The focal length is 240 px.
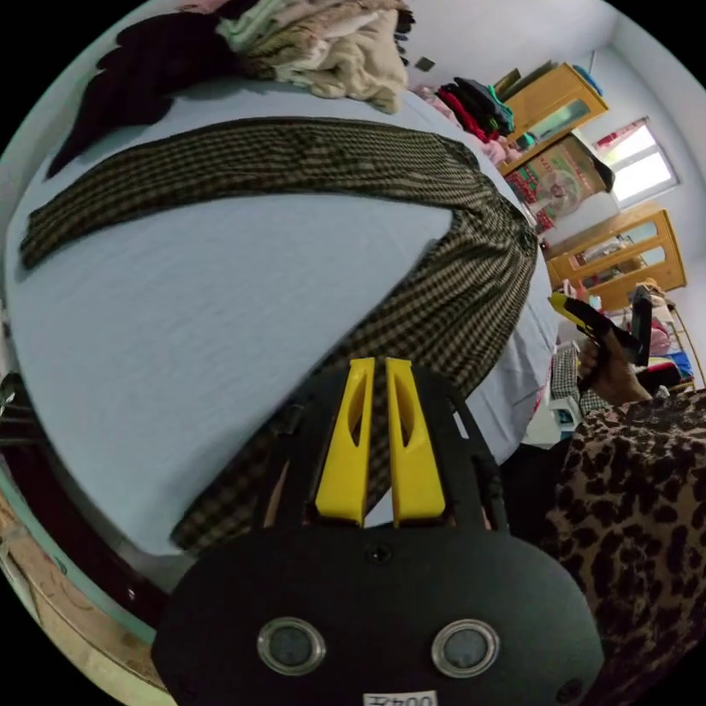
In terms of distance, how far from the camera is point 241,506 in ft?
0.520

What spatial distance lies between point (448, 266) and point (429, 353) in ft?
0.511

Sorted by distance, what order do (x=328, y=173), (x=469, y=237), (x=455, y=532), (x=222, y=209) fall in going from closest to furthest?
(x=455, y=532)
(x=222, y=209)
(x=328, y=173)
(x=469, y=237)

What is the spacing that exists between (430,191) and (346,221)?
0.653 ft

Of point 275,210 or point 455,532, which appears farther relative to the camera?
point 275,210

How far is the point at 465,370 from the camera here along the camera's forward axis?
11.49 inches

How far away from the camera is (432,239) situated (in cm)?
34.7

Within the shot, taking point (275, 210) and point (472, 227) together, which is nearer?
point (275, 210)

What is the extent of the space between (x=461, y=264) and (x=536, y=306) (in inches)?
11.52

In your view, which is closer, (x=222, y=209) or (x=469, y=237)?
(x=222, y=209)

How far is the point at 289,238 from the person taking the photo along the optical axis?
24.0 centimetres

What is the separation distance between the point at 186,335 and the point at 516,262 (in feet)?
2.051

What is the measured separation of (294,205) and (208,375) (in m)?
0.209

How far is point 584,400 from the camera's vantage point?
939 millimetres

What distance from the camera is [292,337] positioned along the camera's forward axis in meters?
0.218

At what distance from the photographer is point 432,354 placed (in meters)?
0.273

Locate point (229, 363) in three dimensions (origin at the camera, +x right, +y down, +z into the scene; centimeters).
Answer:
(-10.4, 0.8, 19.0)

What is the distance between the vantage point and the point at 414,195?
342mm

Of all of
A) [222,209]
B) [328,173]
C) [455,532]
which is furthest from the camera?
[328,173]

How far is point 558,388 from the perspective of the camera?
1038 mm

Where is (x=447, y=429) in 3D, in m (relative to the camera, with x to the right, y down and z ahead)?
(0.034, 0.027, 0.079)

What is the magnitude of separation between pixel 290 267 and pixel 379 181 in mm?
212

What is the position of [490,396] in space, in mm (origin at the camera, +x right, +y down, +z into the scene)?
(201, 63, 313)
